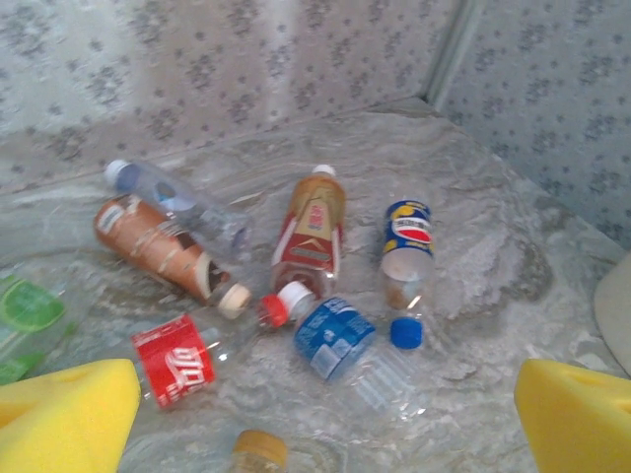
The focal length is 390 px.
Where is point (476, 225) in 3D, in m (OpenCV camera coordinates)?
(0.219, -0.017, 0.542)

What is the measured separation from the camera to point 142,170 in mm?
430

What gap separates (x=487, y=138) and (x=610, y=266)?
335 millimetres

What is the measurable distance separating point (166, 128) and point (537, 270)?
1.737ft

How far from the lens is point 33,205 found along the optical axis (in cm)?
43.4

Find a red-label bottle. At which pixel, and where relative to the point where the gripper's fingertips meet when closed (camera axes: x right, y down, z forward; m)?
(177,359), offset (-0.109, 0.057, 0.197)

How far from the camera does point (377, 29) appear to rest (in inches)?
24.44

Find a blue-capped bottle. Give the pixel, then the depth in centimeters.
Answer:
(406,252), 40.8 centimeters

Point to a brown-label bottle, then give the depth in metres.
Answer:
(162, 246), 0.363 metres

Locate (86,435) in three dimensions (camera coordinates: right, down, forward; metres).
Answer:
(-0.046, 0.039, 0.075)

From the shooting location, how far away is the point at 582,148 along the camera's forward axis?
0.628 metres

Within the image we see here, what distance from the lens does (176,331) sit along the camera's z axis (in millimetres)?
301

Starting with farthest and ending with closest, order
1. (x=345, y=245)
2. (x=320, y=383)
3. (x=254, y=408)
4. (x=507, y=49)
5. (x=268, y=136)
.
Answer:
(x=507, y=49), (x=268, y=136), (x=345, y=245), (x=320, y=383), (x=254, y=408)

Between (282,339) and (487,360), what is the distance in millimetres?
215

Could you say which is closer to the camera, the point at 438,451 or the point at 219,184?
the point at 438,451

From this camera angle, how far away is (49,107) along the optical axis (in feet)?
1.386

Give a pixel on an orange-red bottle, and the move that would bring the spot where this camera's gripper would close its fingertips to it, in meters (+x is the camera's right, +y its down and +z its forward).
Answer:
[315,222], offset (-0.006, -0.050, 0.307)

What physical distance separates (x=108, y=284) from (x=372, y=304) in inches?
10.75

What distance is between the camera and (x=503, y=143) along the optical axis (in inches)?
28.90

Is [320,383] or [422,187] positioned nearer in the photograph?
[320,383]

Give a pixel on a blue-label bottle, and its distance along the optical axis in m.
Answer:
(334, 334), 0.323 m

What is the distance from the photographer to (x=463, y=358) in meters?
0.399
